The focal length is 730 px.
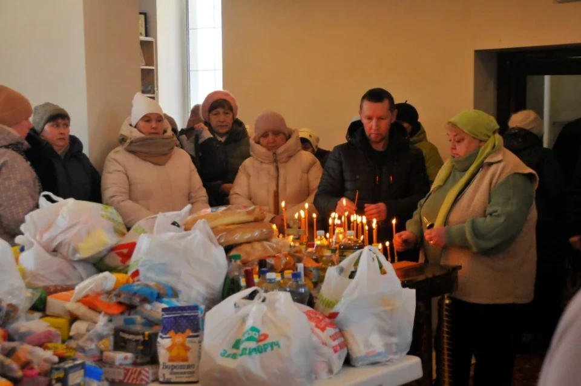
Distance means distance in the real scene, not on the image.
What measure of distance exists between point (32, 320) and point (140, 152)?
1811mm

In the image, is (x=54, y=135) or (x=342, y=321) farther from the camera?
(x=54, y=135)

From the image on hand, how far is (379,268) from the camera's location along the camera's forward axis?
2553 mm

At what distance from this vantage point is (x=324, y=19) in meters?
5.89

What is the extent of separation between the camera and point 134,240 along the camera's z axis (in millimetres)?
2824

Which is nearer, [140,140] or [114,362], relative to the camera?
[114,362]

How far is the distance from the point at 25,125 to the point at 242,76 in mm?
3067

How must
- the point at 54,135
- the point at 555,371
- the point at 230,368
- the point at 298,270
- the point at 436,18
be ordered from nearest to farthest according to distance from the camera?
the point at 555,371 < the point at 230,368 < the point at 298,270 < the point at 54,135 < the point at 436,18

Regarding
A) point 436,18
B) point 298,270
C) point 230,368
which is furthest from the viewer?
point 436,18

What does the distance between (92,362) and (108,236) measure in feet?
2.53

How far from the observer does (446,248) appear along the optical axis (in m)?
3.45

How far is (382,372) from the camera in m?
2.22

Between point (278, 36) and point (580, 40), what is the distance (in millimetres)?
2466

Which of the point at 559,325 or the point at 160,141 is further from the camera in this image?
the point at 160,141

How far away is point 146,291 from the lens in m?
2.29

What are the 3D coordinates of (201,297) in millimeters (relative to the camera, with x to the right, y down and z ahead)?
(-299, 352, 2469)

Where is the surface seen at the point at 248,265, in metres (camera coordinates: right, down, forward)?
(-0.16, 0.27, 2.74)

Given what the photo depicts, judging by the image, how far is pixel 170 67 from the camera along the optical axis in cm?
888

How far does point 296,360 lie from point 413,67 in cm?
385

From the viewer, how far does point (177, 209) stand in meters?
4.04

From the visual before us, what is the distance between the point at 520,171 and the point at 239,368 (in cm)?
186

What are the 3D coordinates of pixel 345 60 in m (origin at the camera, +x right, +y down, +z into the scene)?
(0.43, -1.05, 5.81)

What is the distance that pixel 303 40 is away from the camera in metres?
6.02
